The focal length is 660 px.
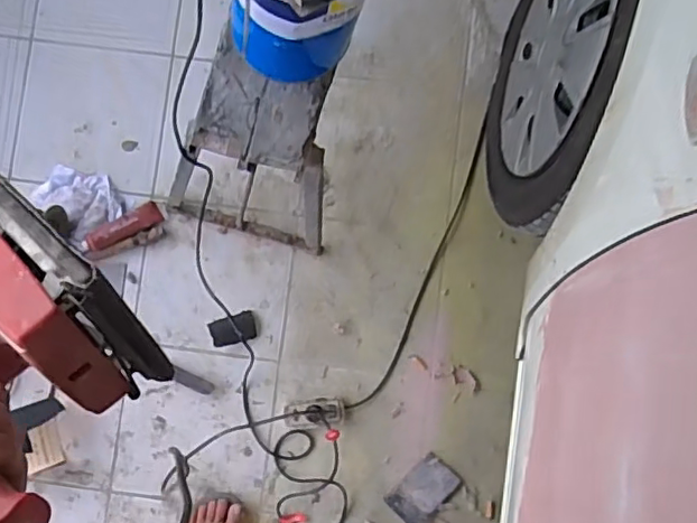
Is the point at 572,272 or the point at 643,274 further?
the point at 572,272

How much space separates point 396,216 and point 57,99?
79.0 cm

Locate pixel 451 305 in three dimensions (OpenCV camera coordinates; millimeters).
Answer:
(204, 101, 1465)

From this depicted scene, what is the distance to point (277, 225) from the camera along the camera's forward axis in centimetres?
143.5

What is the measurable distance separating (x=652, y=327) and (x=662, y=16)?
363 millimetres

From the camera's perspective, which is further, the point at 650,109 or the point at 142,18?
the point at 142,18

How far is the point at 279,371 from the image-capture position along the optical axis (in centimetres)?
137.2

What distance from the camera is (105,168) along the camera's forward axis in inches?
55.08

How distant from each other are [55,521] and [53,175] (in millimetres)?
734

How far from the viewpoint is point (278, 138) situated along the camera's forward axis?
96.0 centimetres

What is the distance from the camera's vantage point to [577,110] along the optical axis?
1150 mm

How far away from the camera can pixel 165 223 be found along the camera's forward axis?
137.4 cm

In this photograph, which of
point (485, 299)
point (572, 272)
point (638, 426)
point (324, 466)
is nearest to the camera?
point (638, 426)

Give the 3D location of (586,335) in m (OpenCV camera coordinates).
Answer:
(0.283, 0.098, 0.881)

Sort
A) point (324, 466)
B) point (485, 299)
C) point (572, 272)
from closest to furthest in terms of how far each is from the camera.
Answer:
point (572, 272) → point (324, 466) → point (485, 299)

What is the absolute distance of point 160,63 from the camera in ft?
4.848

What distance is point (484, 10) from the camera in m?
1.670

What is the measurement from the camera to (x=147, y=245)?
1.360 m

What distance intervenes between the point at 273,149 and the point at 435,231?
0.634 metres

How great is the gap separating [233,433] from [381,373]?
335 millimetres

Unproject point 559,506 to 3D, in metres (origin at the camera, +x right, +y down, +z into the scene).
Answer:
(0.252, 0.305, 0.841)

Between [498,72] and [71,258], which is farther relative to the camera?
[498,72]

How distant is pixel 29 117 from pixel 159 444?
2.531 feet
